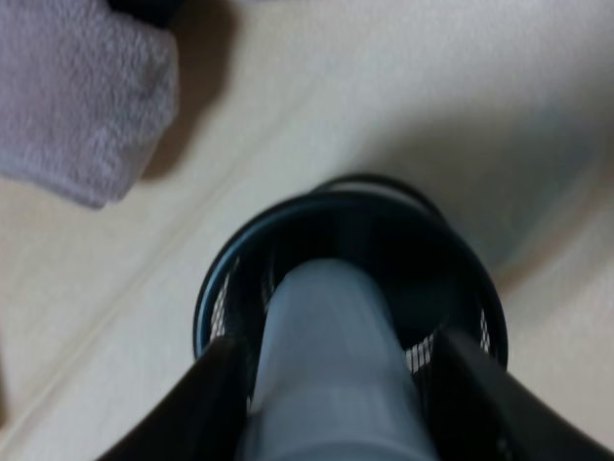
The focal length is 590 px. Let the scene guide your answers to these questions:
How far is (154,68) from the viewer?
0.695 feet

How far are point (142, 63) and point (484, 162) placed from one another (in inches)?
5.59

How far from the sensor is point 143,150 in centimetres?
23.1

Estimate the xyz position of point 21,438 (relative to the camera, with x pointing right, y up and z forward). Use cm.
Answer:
(-14.4, -10.5, 30.4)

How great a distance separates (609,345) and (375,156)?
5.07 inches

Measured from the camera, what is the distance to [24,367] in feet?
0.976

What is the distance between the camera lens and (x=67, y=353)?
0.961ft

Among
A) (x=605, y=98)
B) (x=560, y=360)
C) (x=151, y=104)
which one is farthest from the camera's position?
(x=560, y=360)

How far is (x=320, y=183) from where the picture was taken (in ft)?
0.856

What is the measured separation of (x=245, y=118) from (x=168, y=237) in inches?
2.61

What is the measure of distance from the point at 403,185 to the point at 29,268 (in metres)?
0.182

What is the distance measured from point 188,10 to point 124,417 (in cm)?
19.4

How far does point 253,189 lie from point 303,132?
0.034 meters

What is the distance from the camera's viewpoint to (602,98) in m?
0.240

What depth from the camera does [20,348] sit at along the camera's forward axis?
296 mm

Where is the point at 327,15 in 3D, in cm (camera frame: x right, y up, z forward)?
(0.9, 9.0, 24.8)

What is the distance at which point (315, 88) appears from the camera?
25.4 cm

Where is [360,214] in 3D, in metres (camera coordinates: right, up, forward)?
(0.016, 0.005, 0.178)

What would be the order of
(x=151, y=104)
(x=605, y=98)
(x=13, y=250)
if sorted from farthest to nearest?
(x=13, y=250)
(x=605, y=98)
(x=151, y=104)

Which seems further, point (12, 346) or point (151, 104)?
point (12, 346)

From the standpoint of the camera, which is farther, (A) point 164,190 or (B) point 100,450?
(B) point 100,450

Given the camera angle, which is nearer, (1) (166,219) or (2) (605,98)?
(2) (605,98)

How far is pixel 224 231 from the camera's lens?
27.2 centimetres
